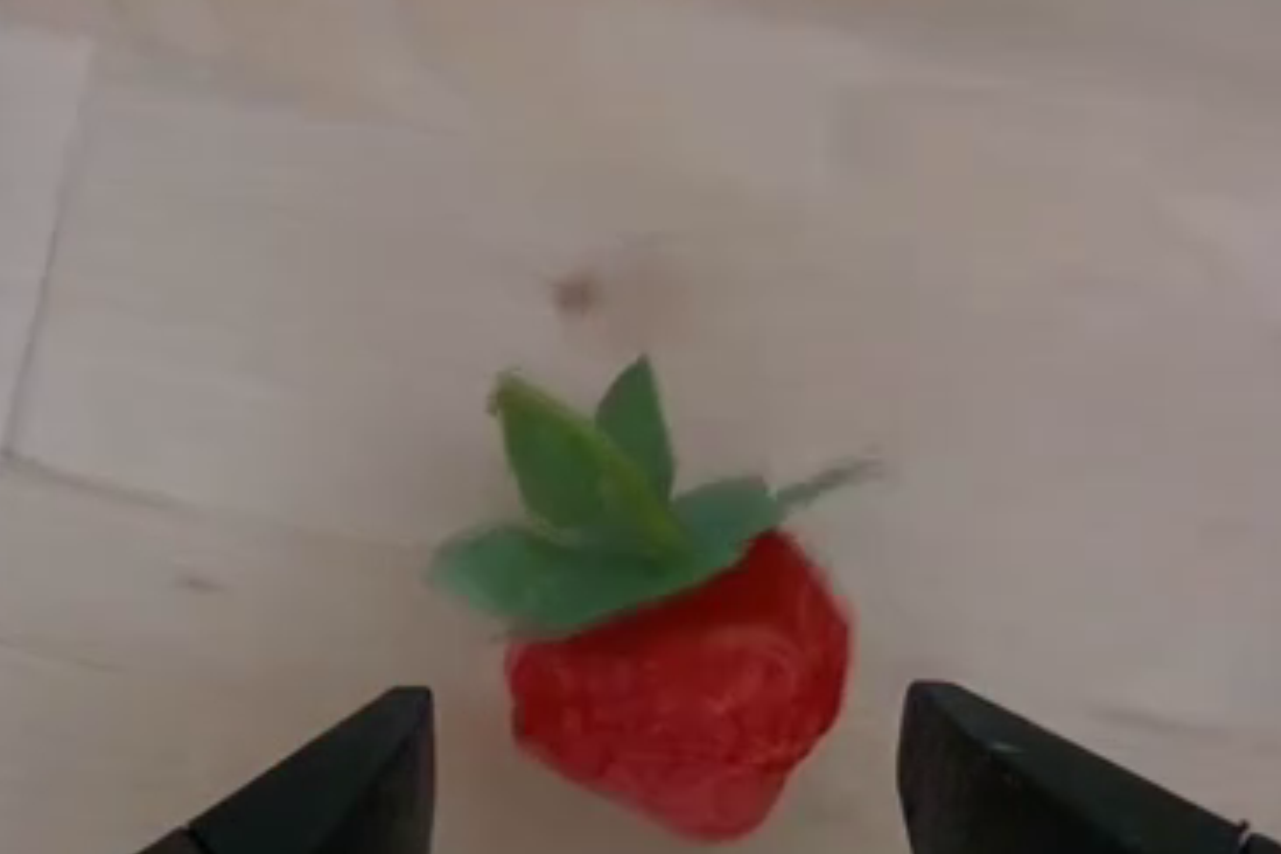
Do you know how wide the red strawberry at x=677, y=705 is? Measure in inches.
1.1 inches
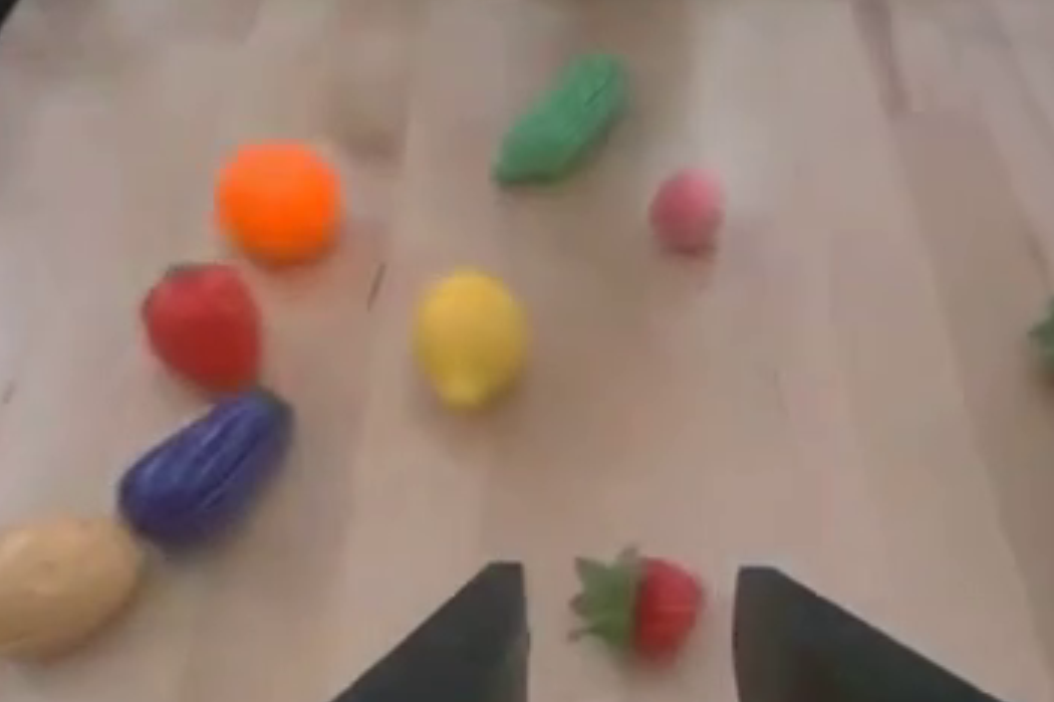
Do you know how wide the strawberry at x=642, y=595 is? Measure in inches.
1.4 inches
